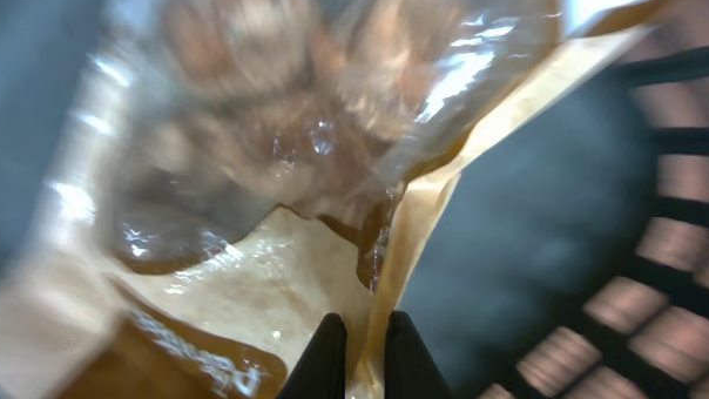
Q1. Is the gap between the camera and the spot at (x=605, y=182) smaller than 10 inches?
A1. yes

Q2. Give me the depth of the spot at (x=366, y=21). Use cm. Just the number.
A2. 12.6

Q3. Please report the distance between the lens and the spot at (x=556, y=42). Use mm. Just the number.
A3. 125

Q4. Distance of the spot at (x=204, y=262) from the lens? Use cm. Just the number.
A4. 14.6

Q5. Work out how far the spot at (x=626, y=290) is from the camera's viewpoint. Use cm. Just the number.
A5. 14.5

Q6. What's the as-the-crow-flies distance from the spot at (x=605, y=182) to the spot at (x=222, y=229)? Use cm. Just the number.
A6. 14.5

